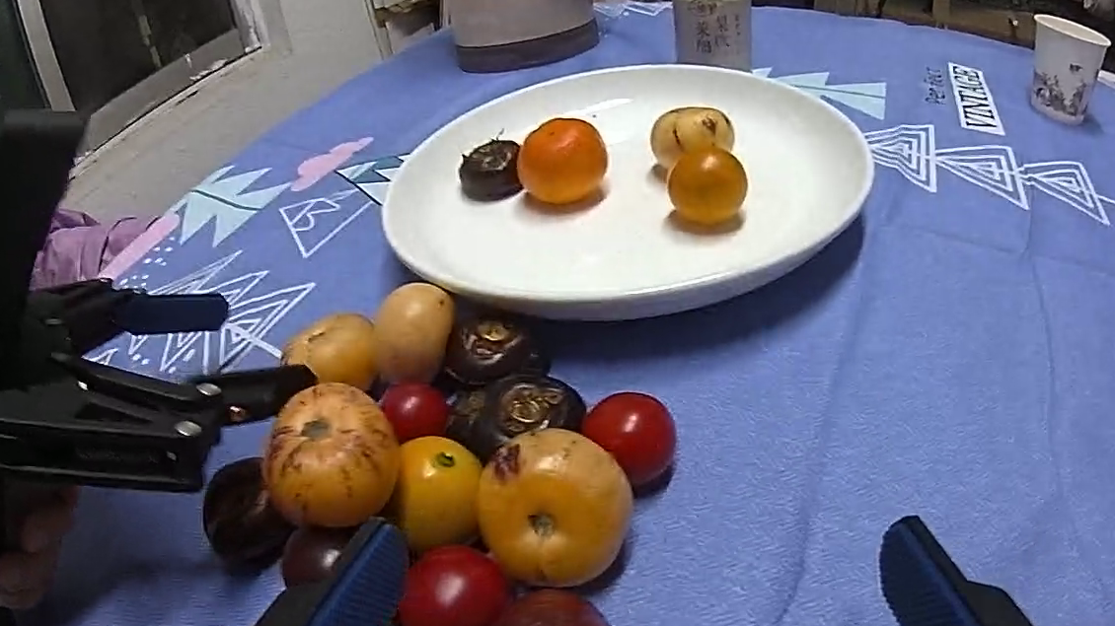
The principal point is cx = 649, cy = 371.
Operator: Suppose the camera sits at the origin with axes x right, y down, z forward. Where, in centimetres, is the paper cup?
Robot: 35.0, -24.9, 35.6
